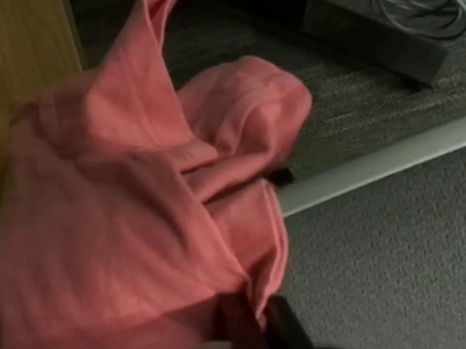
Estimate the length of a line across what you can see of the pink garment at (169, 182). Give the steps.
Physical size ≈ 12.2 cm
Edge pixels: (3, 347), (282, 71)
Size in the image = √((282 − 3)² + (347 − 71)²) = 392 px
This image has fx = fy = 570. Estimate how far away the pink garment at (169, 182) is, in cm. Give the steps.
Depth = focal length × physical size ÷ size in the image = 570 × 12.2 ÷ 392 = 17.7 cm
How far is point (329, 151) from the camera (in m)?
1.249
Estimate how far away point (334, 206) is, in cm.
17.1
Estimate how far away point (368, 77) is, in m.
1.213
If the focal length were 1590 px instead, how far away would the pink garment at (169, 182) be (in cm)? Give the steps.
Depth = focal length × physical size ÷ size in the image = 1590 × 12.2 ÷ 392 = 49.5 cm
